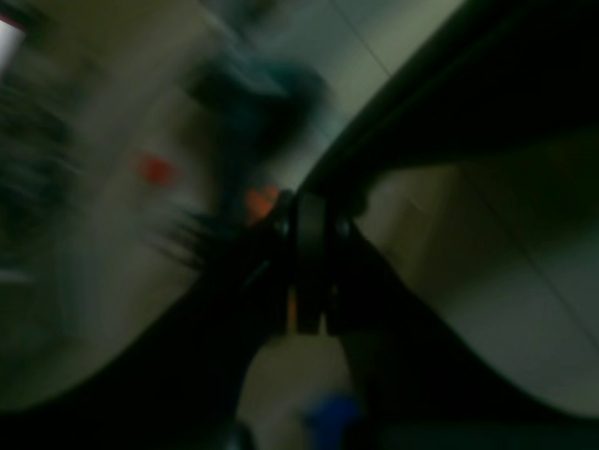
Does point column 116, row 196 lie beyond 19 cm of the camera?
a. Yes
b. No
a
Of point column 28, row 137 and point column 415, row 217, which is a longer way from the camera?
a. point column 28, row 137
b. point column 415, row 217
a
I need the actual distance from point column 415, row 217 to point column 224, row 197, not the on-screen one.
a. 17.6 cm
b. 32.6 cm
a
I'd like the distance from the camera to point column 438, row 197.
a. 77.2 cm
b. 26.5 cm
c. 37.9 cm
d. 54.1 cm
b
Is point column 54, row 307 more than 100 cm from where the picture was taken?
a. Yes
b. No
b
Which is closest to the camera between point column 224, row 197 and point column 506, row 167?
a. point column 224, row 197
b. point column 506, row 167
b
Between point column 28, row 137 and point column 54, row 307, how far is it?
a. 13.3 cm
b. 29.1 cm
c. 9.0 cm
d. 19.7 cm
b
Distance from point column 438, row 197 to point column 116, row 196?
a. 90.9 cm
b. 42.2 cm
b
